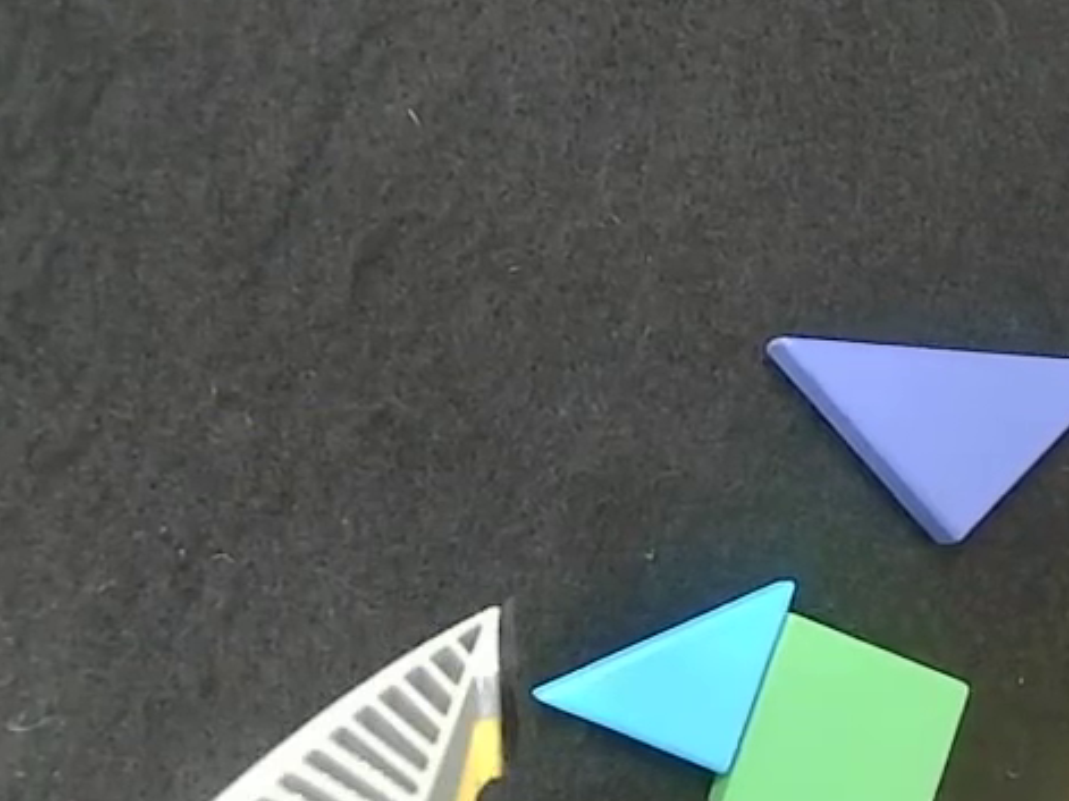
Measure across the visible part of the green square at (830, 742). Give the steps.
Real span ≈ 3.4 cm
Edge pixels: (752, 711), (937, 786)
Span in the image = √((937 − 752)² + (786 − 711)²) = 200 px
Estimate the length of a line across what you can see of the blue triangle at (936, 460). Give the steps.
Real span ≈ 3.2 cm
Edge pixels: (931, 533), (944, 349)
Span in the image = √((944 − 931)² + (533 − 349)²) = 184 px
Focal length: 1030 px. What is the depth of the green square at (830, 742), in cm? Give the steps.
Distance = focal length × real span ÷ span in the image = 1030 × 3.4 ÷ 200 = 17.5 cm
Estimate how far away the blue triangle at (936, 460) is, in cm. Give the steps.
Distance = focal length × real span ÷ span in the image = 1030 × 3.2 ÷ 184 = 17.9 cm
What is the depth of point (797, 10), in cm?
18.8
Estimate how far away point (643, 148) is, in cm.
18.1
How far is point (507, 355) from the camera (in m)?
0.17
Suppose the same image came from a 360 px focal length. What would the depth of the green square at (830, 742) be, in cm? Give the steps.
Distance = focal length × real span ÷ span in the image = 360 × 3.4 ÷ 200 = 6.1 cm
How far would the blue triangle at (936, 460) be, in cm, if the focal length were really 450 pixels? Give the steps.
Distance = focal length × real span ÷ span in the image = 450 × 3.2 ÷ 184 = 7.8 cm
